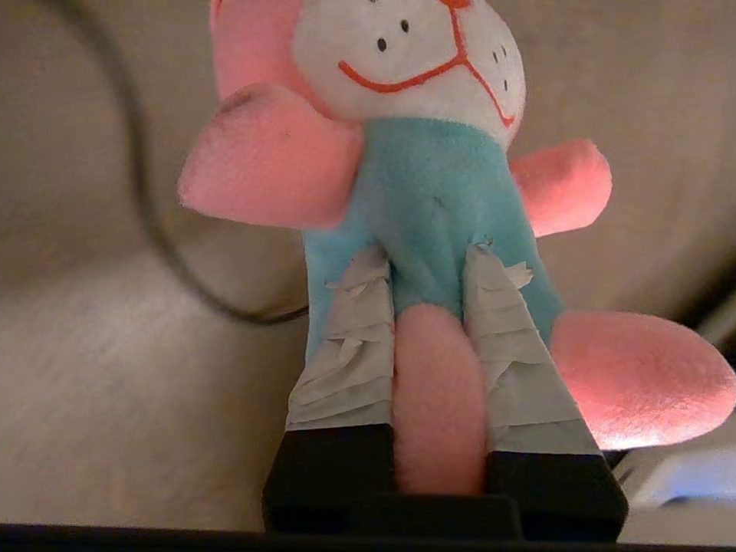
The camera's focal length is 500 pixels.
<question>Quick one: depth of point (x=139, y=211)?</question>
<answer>0.441 m</answer>
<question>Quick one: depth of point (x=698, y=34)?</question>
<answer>1.054 m</answer>
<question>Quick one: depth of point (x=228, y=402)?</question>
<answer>0.581 m</answer>
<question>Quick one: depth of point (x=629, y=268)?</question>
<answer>1.120 m</answer>
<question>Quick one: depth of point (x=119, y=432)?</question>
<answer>0.503 m</answer>
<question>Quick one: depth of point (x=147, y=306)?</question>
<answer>0.476 m</answer>
